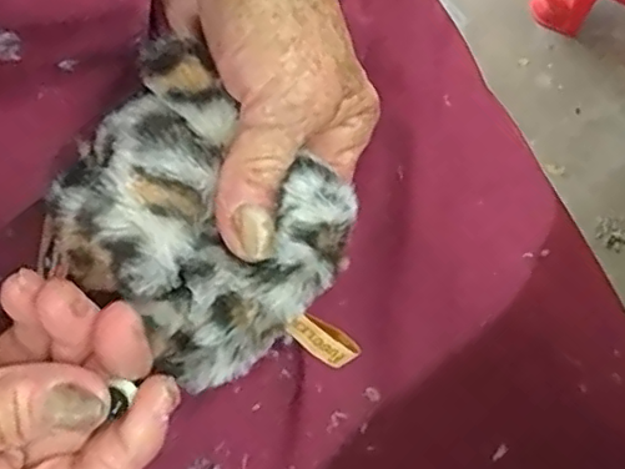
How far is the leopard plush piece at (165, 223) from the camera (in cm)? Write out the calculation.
Edges: (95, 126), (306, 312)
Real span ≈ 9.5 cm
Apparent span = sqrt((306 - 95)^2 + (312 - 126)^2) = 281 px
Focal length ≈ 710 px
Distance = focal length * real span / apparent span = 710 * 9.5 / 281 = 24.0 cm
